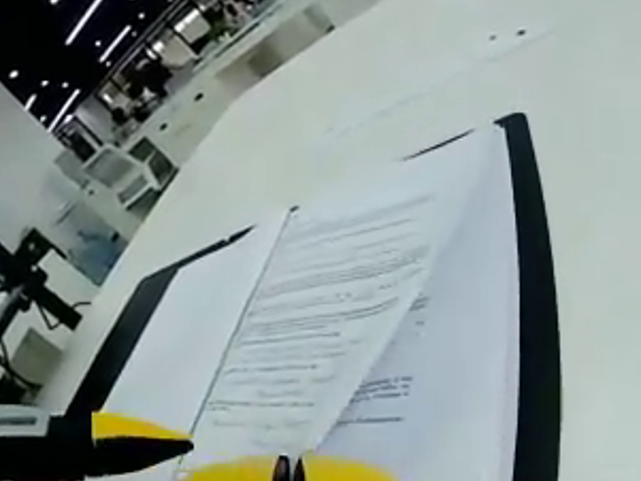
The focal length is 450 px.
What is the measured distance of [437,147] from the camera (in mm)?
320

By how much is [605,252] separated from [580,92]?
139 mm

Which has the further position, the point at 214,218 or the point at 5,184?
the point at 5,184

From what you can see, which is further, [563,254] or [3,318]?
[3,318]

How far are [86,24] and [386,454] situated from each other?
20.188 ft

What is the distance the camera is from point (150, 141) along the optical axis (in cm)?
313.5

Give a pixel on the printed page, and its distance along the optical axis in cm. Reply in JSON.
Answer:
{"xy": [335, 294], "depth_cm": 25.6}

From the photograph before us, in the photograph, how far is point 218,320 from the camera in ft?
1.08

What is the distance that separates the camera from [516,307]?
17.5 centimetres

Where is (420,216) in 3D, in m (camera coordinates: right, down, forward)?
(0.058, -0.014, 0.258)

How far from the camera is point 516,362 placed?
6.18 inches

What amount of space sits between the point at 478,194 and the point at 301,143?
1.026 feet

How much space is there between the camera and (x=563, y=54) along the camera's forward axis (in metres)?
0.29

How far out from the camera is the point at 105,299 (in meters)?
0.62

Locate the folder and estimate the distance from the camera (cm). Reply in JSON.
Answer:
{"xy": [520, 294], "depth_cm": 18.2}

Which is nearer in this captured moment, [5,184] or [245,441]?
[245,441]

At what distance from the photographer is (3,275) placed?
24.30 inches

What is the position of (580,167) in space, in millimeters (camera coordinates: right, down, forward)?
(139, -40, 210)

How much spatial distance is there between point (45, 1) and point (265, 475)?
5405 mm
